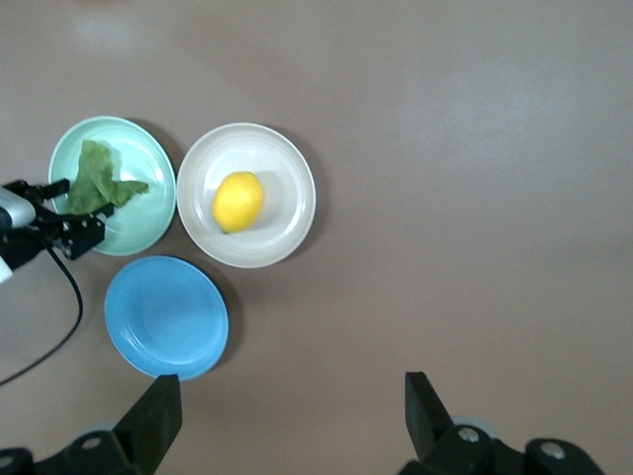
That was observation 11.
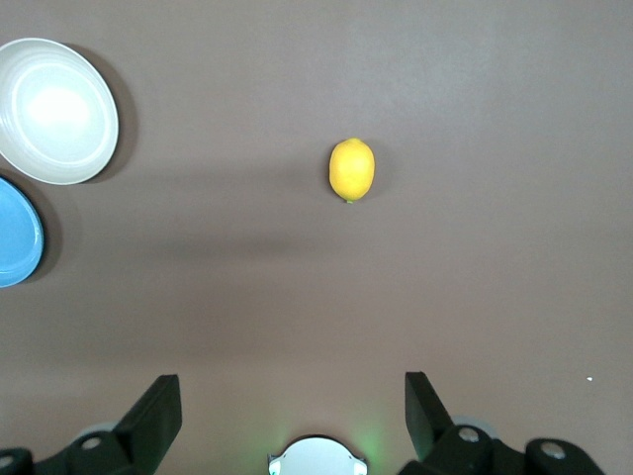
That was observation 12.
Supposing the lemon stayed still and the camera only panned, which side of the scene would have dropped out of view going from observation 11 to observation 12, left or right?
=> Right.
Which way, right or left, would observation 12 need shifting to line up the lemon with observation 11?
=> Left.
